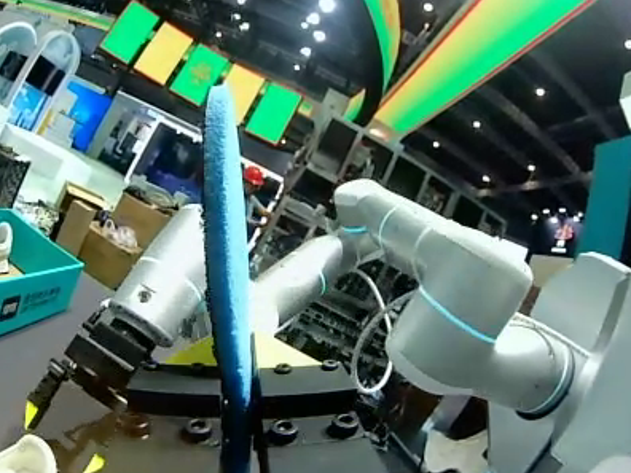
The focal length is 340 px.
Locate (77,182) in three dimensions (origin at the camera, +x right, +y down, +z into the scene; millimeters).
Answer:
(-3752, -818, 4348)

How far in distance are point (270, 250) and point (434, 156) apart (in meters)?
6.037

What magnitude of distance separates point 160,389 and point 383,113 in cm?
672.8

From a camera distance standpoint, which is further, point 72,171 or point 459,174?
point 459,174

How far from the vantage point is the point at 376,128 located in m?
6.455

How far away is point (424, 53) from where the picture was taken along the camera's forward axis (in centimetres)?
448.3

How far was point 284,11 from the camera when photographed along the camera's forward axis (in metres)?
5.256

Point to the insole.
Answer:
[223, 304]

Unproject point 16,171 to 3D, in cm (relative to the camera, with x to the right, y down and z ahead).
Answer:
(-230.5, -47.4, 183.2)

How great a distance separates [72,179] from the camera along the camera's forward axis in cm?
424.2

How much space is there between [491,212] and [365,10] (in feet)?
11.339

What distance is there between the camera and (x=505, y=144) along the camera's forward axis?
6142 mm

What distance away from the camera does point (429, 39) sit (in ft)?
15.780

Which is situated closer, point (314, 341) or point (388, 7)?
point (314, 341)

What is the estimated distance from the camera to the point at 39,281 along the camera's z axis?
496 mm

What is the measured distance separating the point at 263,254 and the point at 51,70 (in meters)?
5.373

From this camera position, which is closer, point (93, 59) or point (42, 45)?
point (42, 45)

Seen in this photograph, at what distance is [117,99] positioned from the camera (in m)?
5.744
